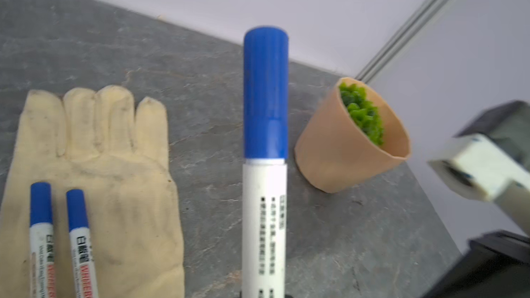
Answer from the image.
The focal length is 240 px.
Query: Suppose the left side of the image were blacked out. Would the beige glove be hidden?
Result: Yes
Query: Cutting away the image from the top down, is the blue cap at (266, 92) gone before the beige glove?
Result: Yes
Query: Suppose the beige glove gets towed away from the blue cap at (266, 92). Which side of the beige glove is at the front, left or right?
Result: Left
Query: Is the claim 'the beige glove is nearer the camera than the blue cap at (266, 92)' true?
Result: No
